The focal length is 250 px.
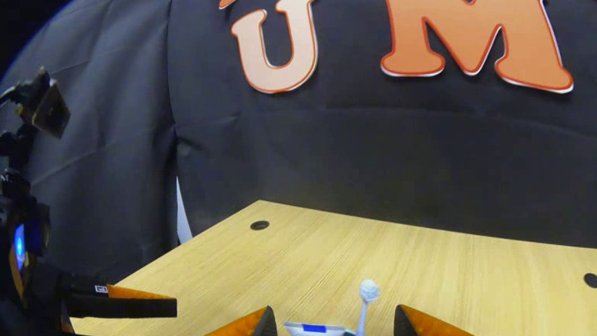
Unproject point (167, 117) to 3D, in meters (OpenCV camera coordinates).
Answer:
(-0.498, -0.234, 0.830)

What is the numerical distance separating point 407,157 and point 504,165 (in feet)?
0.687

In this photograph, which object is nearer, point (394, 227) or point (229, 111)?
point (394, 227)

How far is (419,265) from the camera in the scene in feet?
1.211

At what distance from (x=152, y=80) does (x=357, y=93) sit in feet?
2.494

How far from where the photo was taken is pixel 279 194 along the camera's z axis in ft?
2.505

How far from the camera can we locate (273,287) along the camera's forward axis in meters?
0.368

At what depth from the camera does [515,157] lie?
12.97 inches

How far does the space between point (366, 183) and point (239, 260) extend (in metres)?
0.348

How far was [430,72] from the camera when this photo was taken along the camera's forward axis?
39.2 cm

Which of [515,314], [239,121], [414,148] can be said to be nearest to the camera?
[515,314]

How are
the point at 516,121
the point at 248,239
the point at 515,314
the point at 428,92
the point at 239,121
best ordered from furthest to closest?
1. the point at 239,121
2. the point at 248,239
3. the point at 428,92
4. the point at 516,121
5. the point at 515,314

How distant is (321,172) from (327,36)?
388mm

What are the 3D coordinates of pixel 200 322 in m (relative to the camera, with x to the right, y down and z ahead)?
(-0.162, 0.256, 0.286)

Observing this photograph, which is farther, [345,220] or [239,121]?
[239,121]

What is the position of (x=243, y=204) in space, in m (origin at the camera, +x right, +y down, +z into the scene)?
(-0.204, 0.146, 0.876)

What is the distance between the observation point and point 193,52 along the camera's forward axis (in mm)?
755

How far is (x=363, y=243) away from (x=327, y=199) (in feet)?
0.674

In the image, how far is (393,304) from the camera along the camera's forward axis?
28.5cm

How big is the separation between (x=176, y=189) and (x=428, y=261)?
89.4 cm

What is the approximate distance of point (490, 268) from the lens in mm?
305

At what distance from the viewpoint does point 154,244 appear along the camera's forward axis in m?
0.796
